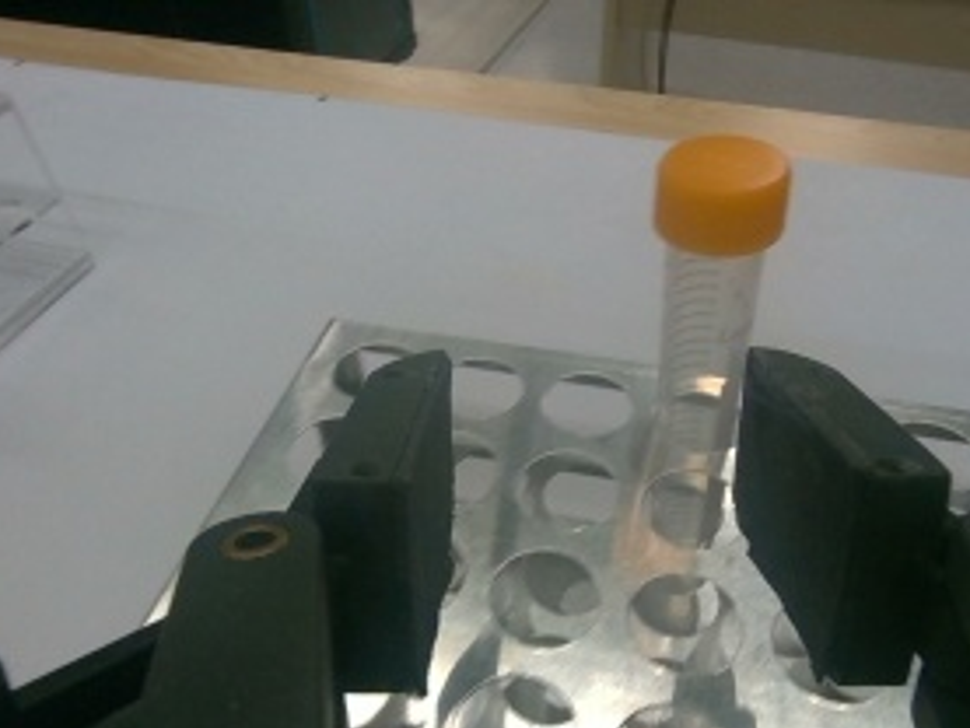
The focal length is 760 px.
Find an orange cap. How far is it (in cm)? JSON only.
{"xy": [719, 173], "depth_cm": 11.6}
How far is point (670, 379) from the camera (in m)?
0.141
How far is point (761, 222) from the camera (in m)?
0.117
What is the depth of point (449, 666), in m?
0.118
